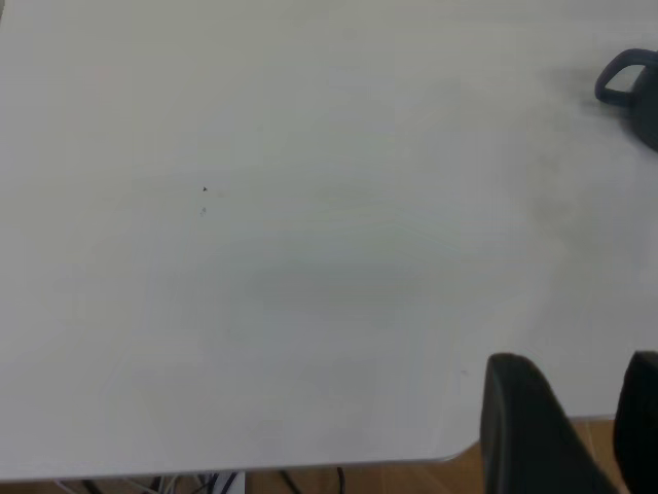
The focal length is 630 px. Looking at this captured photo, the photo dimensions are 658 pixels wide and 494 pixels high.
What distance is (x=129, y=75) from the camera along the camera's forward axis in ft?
1.975

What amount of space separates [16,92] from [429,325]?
0.438 m

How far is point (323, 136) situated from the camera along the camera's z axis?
57.0 cm

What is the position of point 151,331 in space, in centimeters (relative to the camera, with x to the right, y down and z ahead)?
(-14.4, 6.1, 49.5)

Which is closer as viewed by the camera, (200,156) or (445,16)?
(200,156)

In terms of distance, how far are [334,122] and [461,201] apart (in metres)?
0.137

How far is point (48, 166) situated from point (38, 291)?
120 mm

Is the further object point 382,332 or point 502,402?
point 382,332

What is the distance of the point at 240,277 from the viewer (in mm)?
513

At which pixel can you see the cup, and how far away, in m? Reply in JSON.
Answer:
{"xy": [632, 89], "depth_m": 0.553}

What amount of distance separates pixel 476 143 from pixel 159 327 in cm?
31.4

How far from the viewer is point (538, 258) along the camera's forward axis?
0.517 metres

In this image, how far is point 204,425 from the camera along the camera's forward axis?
1.524 ft

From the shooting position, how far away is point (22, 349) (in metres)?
0.491

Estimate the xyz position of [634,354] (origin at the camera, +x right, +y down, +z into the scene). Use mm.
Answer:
(213, 71, 454)

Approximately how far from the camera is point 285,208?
1.771 feet

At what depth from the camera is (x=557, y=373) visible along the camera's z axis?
47.7 centimetres

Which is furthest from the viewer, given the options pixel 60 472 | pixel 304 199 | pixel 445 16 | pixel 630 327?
pixel 445 16
